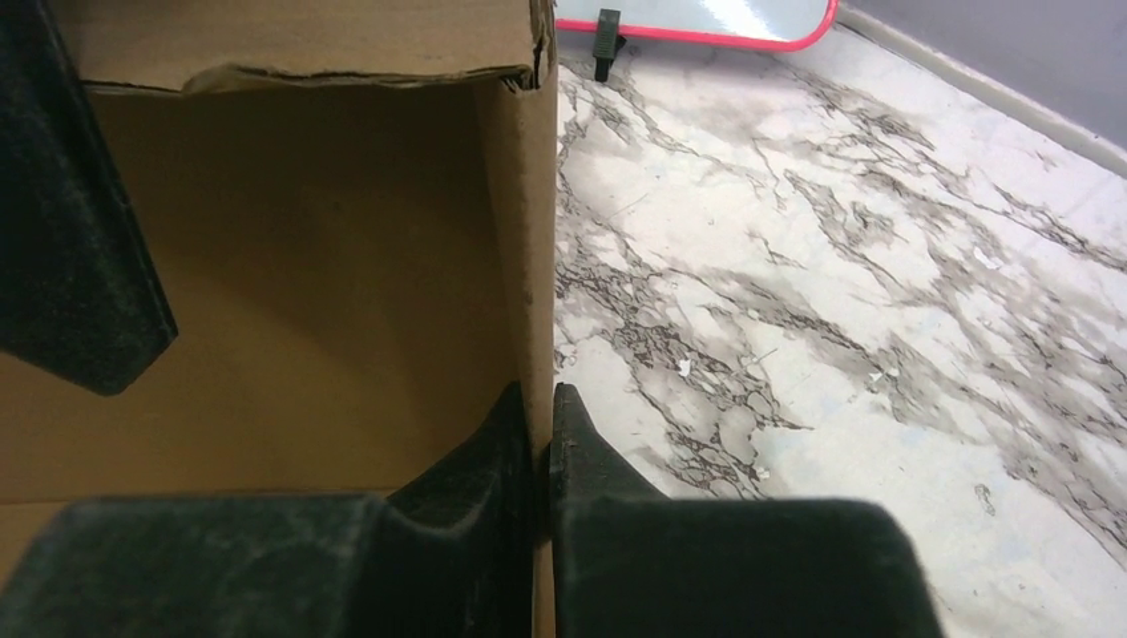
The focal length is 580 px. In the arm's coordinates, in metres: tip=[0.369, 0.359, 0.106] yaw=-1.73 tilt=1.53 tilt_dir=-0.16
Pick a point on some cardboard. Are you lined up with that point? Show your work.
Cardboard: at (342, 196)
Spot straight below the gripper: (544, 514)
Offset right in the image ≈ -0.045 m
Offset up in the image ≈ 0.021 m
Image right, in the arm's axes = (cos(yaw), sin(yaw)) = (cos(-1.73), sin(-1.73)) = (-0.159, -0.987)
Image up, in the arm's axes = (-sin(yaw), cos(yaw)) = (0.987, -0.159)
Move = offset right × image right + offset up × image up = -0.045 × (-0.159, -0.987) + 0.021 × (0.987, -0.159) = (0.028, 0.041) m
Target = tip + move = (0.369, 0.359) + (0.028, 0.041) = (0.397, 0.400) m
Distance to move = √(0.028² + 0.041²) = 0.050 m
Lined up (within 0.02 m)? 0.050 ≥ 0.02, so no
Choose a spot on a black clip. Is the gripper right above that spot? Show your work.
Black clip: at (608, 40)
Spot straight below the gripper: (544, 514)
Offset right in the image ≈ 0.033 m
Offset up in the image ≈ 0.286 m
Image right, in the arm's axes = (cos(yaw), sin(yaw)) = (cos(-1.73), sin(-1.73)) = (-0.159, -0.987)
Image up, in the arm's axes = (-sin(yaw), cos(yaw)) = (0.987, -0.159)
Move = offset right × image right + offset up × image up = 0.033 × (-0.159, -0.987) + 0.286 × (0.987, -0.159) = (0.277, -0.078) m
Target = tip + move = (0.369, 0.359) + (0.277, -0.078) = (0.646, 0.281) m
Distance to move = √(0.277² + (-0.078)²) = 0.288 m
Lined up (within 0.02 m)? 0.288 ≥ 0.02, so no
